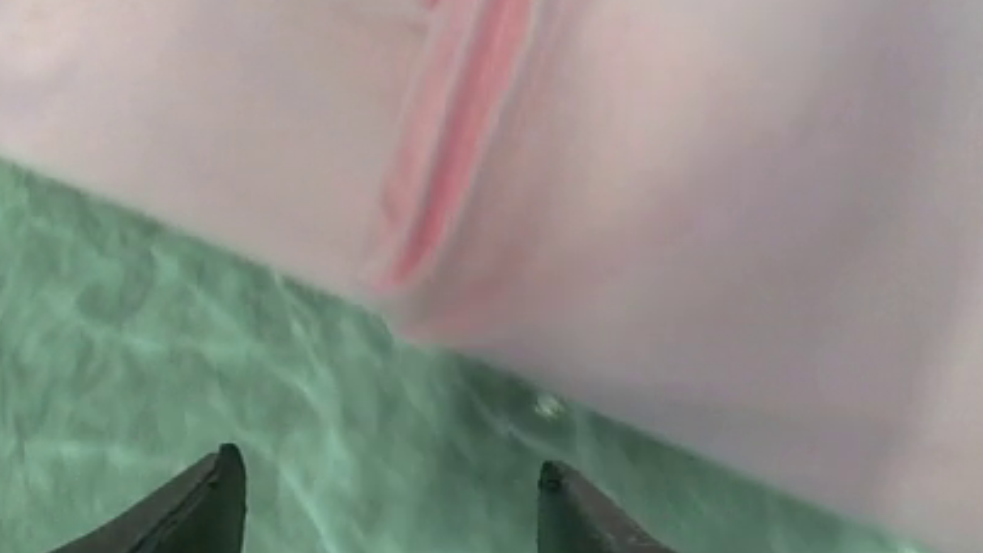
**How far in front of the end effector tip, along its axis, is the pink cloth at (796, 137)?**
In the pointing direction, the distance still to close between the jaws and the pink cloth at (796, 137) is 10.9 cm.

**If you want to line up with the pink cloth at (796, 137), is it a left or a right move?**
To center on the pink cloth at (796, 137), the arm must translate right.

